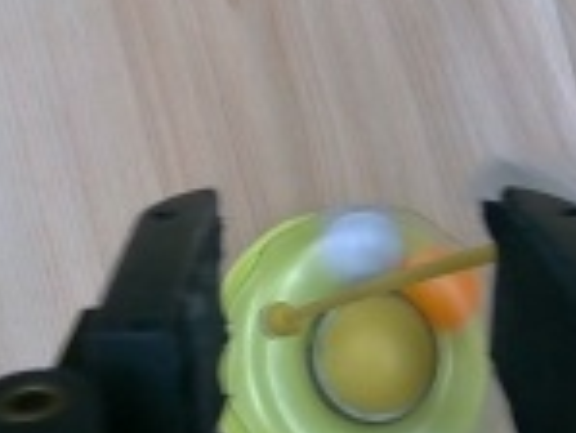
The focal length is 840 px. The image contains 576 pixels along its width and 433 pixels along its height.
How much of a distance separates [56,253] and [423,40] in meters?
0.148

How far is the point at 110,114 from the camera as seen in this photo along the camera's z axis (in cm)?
29.2

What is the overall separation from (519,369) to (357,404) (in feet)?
0.432

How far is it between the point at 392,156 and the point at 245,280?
86 millimetres

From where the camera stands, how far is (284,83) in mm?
295

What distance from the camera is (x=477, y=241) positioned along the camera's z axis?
0.291m

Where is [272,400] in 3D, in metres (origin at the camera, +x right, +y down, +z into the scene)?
(-0.004, 0.049, 0.228)

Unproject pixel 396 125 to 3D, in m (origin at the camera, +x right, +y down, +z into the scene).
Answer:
(0.038, -0.032, 0.295)

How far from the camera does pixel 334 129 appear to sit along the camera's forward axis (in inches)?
11.56

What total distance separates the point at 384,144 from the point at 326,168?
22 mm

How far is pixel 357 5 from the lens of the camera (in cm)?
29.9

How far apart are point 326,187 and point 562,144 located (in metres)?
0.085

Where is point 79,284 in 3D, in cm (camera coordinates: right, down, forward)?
(-7.0, 2.3, 28.5)

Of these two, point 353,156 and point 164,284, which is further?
point 353,156

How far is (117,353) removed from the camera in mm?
79

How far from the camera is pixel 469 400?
23.2 centimetres

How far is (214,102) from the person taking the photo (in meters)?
0.293

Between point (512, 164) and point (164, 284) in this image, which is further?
point (512, 164)

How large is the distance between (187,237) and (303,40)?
21.1 cm

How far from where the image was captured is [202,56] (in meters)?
0.295
